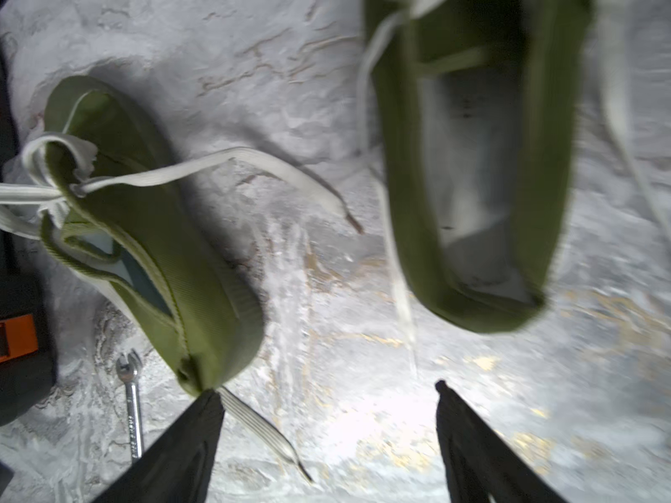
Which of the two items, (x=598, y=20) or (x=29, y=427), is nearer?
(x=598, y=20)

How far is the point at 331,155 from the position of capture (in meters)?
0.20

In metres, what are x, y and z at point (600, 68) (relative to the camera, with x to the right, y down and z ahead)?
(0.149, -0.096, 0.159)

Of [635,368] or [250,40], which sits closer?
[635,368]

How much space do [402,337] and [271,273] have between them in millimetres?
108

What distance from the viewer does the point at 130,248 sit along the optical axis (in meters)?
0.16

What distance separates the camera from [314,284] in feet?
0.70

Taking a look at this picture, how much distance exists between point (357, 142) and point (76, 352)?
339mm

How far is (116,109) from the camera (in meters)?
0.21

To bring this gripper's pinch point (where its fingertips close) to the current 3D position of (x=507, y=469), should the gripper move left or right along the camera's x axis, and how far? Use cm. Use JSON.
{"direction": "right", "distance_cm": 3.9}

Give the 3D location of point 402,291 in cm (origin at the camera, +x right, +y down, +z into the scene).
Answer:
(4.6, 2.6, 19.5)

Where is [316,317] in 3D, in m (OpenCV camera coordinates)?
(-0.014, 0.046, 0.214)

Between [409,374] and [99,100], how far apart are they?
29.8cm

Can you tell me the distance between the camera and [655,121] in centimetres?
15.4

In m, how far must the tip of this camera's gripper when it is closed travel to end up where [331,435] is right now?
0.15

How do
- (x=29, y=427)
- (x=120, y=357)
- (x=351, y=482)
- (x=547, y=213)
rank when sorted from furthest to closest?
(x=29, y=427) > (x=120, y=357) > (x=351, y=482) > (x=547, y=213)

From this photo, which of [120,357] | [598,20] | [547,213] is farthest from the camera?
[120,357]

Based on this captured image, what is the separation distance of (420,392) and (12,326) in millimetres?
377

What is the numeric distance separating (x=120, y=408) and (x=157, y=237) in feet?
0.68

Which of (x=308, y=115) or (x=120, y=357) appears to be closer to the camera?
(x=308, y=115)

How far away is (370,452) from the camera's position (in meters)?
0.21

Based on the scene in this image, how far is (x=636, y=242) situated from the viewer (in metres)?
0.16

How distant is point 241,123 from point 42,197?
13.0 cm

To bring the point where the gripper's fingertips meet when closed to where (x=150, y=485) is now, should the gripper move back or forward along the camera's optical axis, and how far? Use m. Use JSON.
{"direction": "back", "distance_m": 0.036}

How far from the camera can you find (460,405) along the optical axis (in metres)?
0.08

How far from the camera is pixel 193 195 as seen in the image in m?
0.24

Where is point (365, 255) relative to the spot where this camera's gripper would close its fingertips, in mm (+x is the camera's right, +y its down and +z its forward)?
(22, -47, 105)
